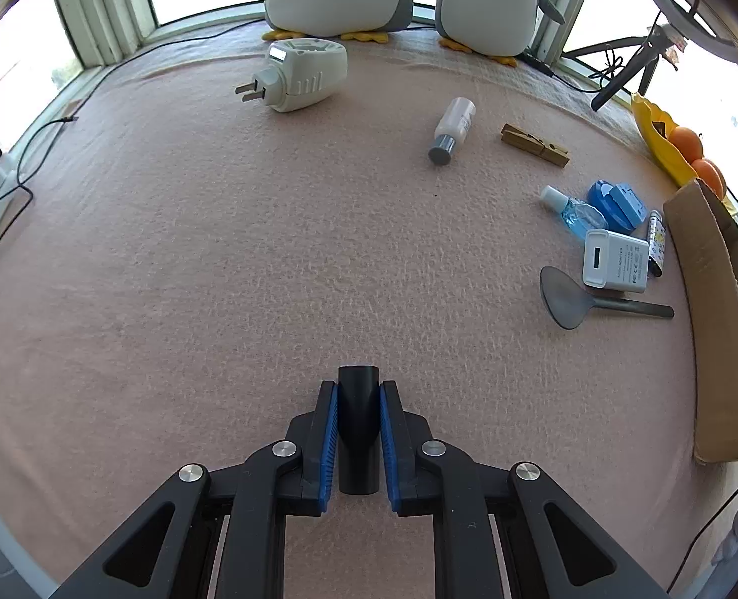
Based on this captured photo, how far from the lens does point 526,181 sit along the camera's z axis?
0.182m

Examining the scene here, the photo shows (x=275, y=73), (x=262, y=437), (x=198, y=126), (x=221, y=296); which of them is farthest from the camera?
(x=198, y=126)

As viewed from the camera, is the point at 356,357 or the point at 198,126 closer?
the point at 356,357

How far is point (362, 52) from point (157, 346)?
0.321 metres

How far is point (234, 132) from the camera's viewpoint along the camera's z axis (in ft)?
0.595

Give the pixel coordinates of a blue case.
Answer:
(620,199)

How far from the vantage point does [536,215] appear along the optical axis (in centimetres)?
17.1

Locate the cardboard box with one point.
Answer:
(714, 328)

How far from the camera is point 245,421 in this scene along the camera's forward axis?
0.117 meters

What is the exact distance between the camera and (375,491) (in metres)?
0.106

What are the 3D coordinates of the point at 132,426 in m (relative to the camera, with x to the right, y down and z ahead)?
(-0.116, 0.061, 0.108)

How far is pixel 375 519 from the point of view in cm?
10.5

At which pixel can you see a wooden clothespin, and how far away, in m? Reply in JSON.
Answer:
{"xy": [534, 144], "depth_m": 0.189}

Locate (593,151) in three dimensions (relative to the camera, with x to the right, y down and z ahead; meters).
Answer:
(0.222, -0.147, 0.216)

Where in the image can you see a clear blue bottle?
(571,209)

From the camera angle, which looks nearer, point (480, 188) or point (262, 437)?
point (262, 437)

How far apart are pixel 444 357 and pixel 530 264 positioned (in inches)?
3.03

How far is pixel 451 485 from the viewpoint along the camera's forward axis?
0.200 ft

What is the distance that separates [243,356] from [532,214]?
18.3 centimetres

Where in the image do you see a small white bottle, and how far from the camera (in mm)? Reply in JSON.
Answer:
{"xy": [452, 128], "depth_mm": 171}

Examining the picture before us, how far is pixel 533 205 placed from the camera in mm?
174

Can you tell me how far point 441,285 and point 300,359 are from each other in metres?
0.075

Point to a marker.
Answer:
(656, 243)
